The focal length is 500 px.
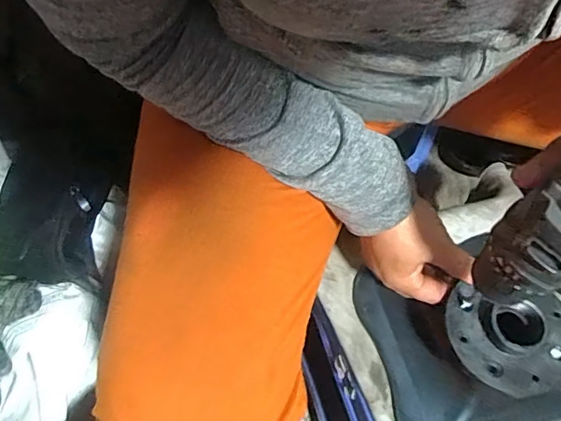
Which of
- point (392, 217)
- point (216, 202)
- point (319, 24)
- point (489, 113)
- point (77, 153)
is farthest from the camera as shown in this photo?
point (77, 153)

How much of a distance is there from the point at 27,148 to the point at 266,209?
1.206 ft

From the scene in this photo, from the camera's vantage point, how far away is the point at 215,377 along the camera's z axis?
30.4cm

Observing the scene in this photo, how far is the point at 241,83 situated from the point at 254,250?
0.113 metres

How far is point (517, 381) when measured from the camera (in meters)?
0.404

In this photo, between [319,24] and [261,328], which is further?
[261,328]

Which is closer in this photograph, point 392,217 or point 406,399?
point 392,217

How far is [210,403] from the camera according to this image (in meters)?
0.299

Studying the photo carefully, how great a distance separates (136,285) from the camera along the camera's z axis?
319mm

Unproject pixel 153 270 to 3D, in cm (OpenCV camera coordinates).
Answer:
(-8.3, 3.9, 31.9)

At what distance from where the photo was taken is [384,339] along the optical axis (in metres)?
0.476

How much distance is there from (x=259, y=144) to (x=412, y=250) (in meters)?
0.143

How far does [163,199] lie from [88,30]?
0.423 feet

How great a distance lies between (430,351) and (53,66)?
0.508 m

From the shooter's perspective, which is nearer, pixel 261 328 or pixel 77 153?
pixel 261 328

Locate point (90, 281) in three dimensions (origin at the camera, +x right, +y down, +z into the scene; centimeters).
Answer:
(-22.2, 8.3, 56.4)

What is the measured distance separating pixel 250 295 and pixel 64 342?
0.950ft

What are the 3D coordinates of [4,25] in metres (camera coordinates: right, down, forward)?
(-0.304, -0.204, 0.512)

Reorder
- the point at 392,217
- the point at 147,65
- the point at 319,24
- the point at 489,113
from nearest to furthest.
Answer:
the point at 319,24 < the point at 147,65 < the point at 392,217 < the point at 489,113

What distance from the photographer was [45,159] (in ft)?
1.918

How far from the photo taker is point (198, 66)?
317mm

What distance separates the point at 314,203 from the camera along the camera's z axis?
407 millimetres

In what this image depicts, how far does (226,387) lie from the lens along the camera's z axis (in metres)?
0.306
